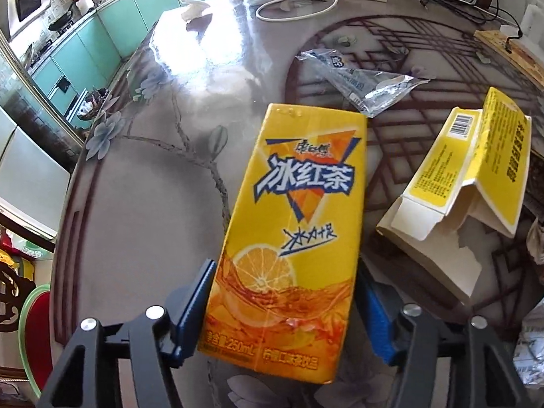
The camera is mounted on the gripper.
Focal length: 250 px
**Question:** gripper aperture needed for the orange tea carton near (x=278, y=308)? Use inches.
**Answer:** 2.1 in.

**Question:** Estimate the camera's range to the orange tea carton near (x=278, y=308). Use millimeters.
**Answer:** 86 mm.

